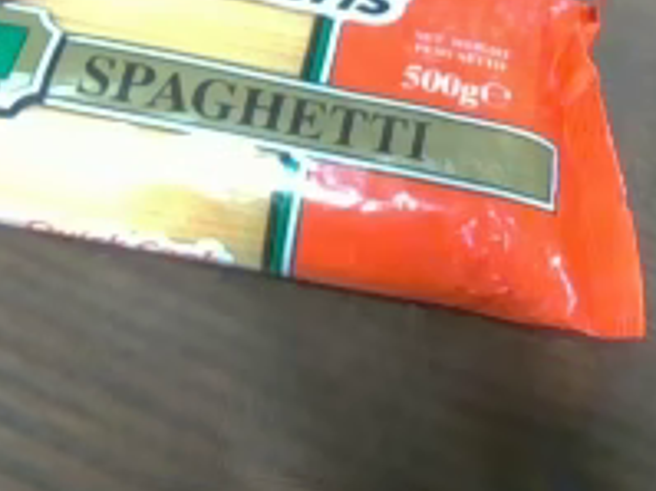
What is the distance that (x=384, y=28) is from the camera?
0.235 m

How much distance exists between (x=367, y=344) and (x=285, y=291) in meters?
0.021

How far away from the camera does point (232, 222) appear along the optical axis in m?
0.222

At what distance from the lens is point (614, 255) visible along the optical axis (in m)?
0.220

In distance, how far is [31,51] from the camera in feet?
0.744

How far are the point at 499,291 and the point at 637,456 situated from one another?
4.6 centimetres

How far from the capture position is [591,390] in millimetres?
226

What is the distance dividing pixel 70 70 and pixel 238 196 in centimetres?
4.1

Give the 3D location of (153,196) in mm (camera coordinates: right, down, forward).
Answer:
(-33, -10, 222)

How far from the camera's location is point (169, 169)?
0.220m

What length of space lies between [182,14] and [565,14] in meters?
0.086

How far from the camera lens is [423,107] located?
225 mm

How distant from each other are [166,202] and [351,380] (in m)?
0.051

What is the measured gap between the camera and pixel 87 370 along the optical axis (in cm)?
22.3

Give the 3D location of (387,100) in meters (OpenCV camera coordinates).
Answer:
(0.013, -0.030, 0.225)

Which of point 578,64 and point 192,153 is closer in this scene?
point 192,153

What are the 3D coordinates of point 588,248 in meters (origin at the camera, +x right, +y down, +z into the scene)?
(0.055, 0.001, 0.219)

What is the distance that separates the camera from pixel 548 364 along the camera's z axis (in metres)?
0.229
